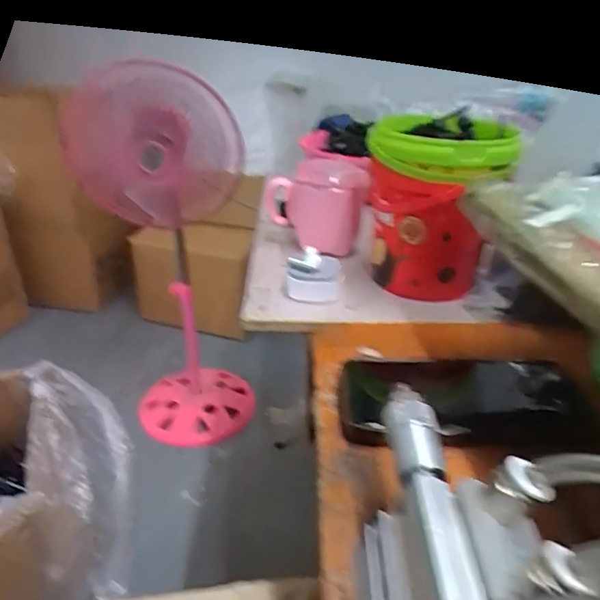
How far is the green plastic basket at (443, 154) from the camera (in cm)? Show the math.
Endpoints: (366, 145), (521, 153)
Real span ≈ 13.6 cm
Apparent span = √((521 − 366)² + (153 − 145)²) = 155 px
Focal length ≈ 510 px
Distance = focal length × real span ÷ apparent span = 510 × 13.6 ÷ 155 = 44.7 cm
